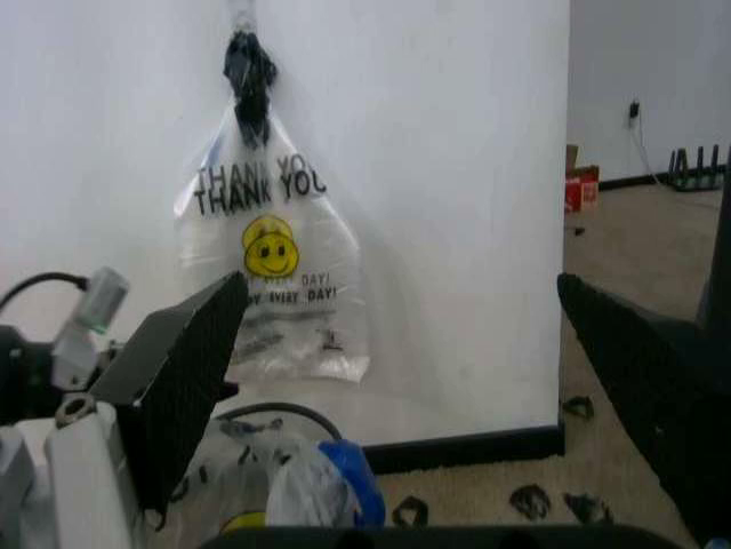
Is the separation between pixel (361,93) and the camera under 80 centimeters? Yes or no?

yes

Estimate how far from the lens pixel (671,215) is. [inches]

Looks like 78.7 inches.

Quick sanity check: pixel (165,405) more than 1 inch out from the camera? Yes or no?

yes

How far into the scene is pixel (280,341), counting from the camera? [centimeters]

Maybe 66.3 centimeters.

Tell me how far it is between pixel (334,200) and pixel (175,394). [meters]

They're about 0.565 meters apart.

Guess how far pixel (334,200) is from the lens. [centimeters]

Close to 63.6 centimeters.

